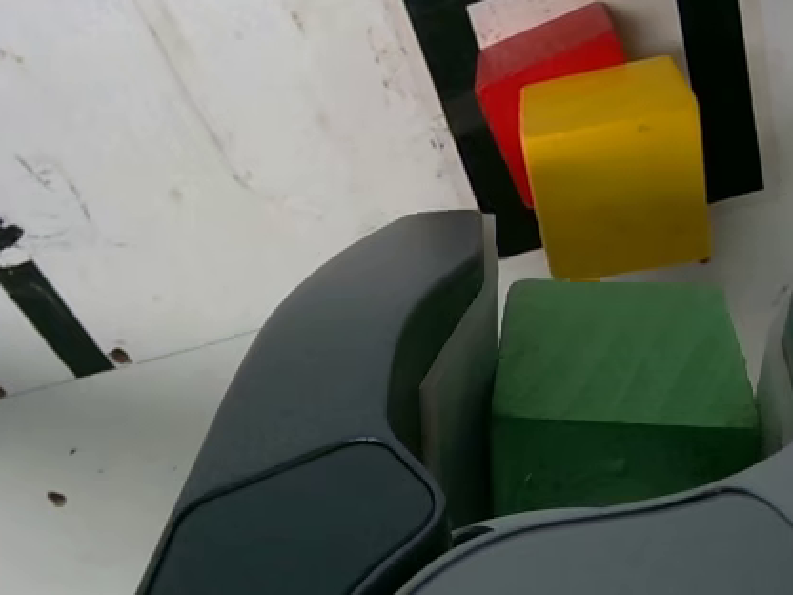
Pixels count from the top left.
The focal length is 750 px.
Question: Does a 0.09 m opening suffice to grasp the yellow cube at (612, 140) across its width? Return JSON.
Answer: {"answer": true}

Question: Estimate, in the real 3D scene, the distance from the yellow cube at (612, 140) to the red cube at (574, 44). Give it in metres. Return JSON.
Answer: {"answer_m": 0.047}

Question: Determine whether the red cube at (574, 44) or the yellow cube at (612, 140) is closer to the camera. Return JSON.
Answer: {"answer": "yellow cube"}

